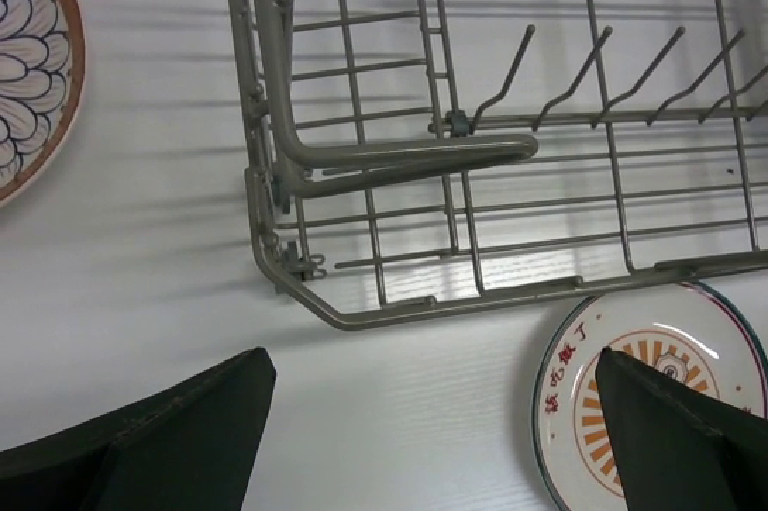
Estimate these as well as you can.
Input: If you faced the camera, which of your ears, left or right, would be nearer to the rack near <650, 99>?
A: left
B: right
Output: A
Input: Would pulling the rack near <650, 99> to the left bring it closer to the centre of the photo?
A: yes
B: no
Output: A
